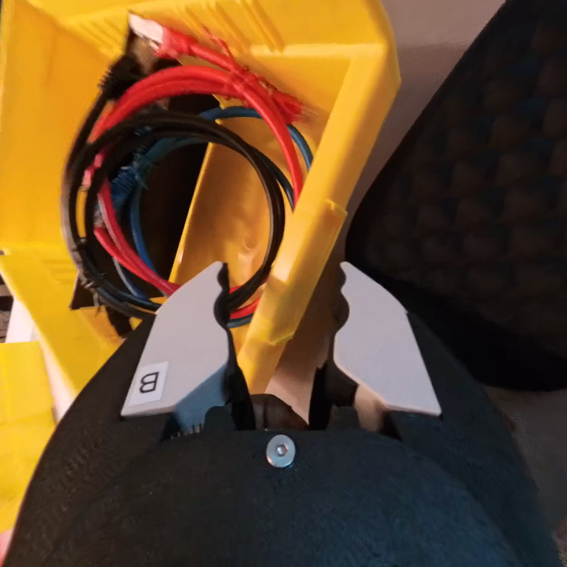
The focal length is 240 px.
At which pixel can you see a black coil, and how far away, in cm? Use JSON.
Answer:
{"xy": [269, 191], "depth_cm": 13.8}

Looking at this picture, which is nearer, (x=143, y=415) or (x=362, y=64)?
(x=143, y=415)

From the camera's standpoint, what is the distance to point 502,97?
0.103m

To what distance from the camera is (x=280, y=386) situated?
18.6 cm

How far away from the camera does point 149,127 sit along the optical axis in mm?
143

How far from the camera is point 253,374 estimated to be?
13.4 cm

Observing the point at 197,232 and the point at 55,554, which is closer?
the point at 55,554

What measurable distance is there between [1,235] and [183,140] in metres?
0.223

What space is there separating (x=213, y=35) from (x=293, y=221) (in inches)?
4.12

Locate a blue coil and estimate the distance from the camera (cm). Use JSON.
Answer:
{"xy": [135, 218], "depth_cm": 17.2}

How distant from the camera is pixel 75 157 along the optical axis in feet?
0.463

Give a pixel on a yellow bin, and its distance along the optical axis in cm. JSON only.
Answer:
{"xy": [310, 243], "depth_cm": 11.7}

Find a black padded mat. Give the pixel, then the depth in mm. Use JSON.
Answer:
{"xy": [484, 211], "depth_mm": 107}

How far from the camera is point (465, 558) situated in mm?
37

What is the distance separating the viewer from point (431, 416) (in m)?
0.059

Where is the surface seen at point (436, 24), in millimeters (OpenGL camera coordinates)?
(82, 139, -131)

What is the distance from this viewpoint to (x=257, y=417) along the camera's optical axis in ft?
0.333

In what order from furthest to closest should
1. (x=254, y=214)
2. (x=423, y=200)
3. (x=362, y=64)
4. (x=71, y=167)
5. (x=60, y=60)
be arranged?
1. (x=60, y=60)
2. (x=254, y=214)
3. (x=71, y=167)
4. (x=423, y=200)
5. (x=362, y=64)

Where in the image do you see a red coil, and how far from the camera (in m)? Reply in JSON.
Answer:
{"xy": [244, 95], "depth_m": 0.129}

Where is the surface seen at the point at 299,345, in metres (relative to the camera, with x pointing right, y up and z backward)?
(0.011, -0.044, -0.177)

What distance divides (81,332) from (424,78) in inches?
10.31

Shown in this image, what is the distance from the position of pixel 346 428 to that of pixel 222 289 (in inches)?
2.70
